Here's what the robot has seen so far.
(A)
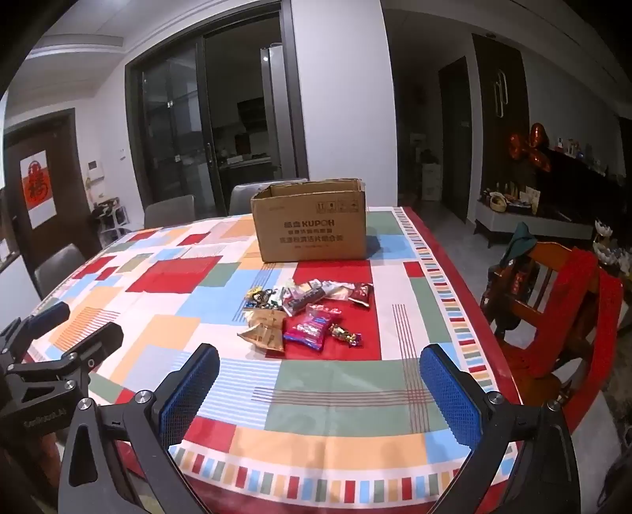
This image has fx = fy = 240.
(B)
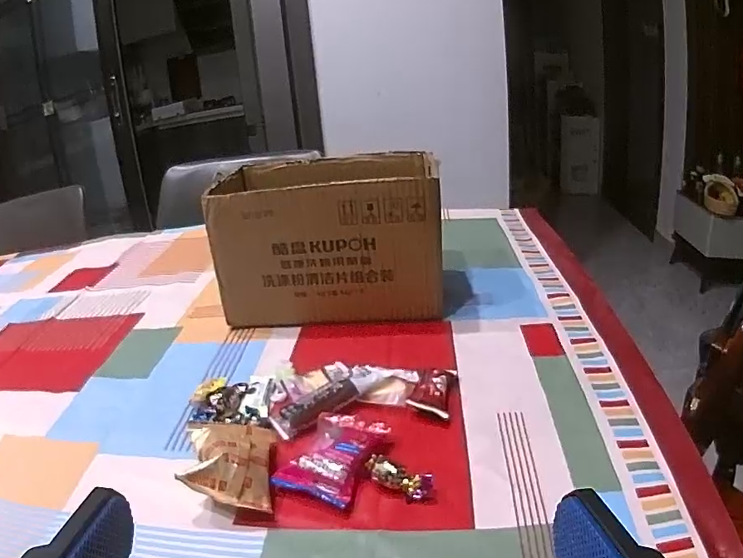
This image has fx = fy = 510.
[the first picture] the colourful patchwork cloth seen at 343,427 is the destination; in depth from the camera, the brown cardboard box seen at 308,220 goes closer
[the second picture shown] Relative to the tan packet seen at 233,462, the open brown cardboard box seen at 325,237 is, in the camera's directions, 0.056 m to the right, 0.178 m up and 0.164 m forward.
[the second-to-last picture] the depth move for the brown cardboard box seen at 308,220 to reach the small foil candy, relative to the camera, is closer
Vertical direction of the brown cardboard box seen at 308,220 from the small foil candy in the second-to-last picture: up
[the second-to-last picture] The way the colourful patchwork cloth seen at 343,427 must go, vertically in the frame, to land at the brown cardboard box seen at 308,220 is up.
